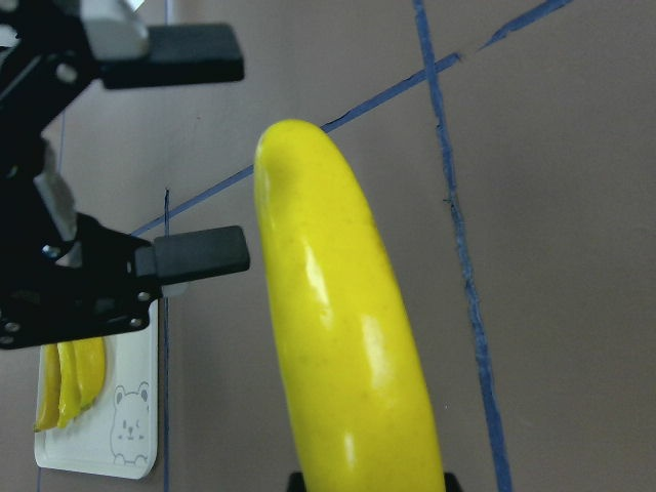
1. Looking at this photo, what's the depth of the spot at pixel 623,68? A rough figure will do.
29 centimeters
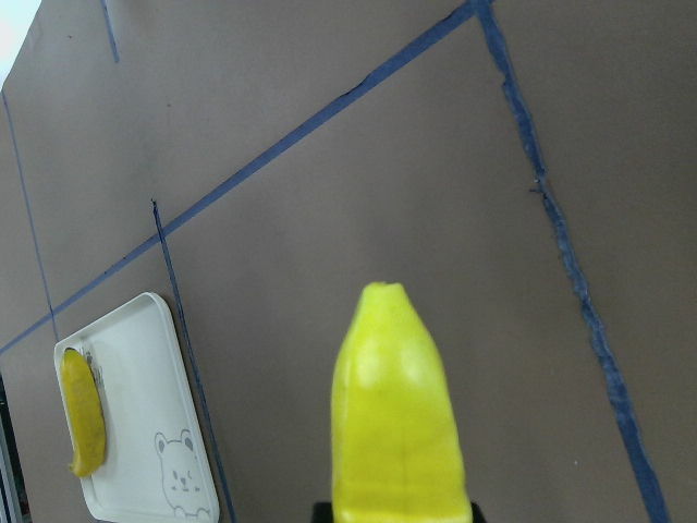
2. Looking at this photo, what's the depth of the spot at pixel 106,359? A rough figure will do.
68 centimeters
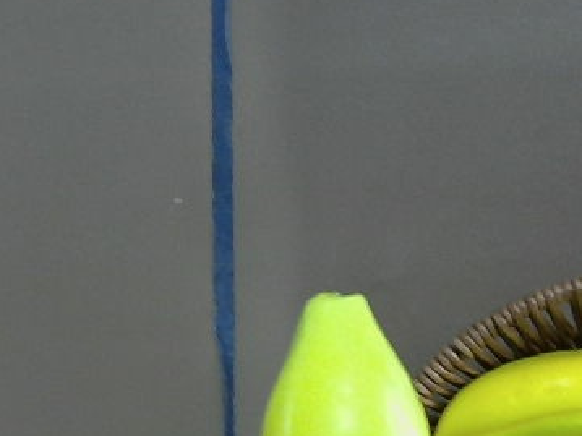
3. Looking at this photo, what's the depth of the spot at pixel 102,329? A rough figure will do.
35 centimeters
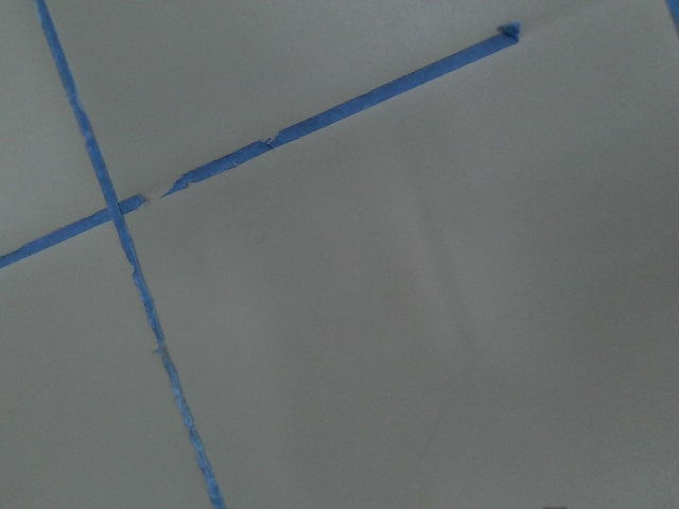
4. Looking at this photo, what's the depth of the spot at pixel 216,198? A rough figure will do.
35 centimeters
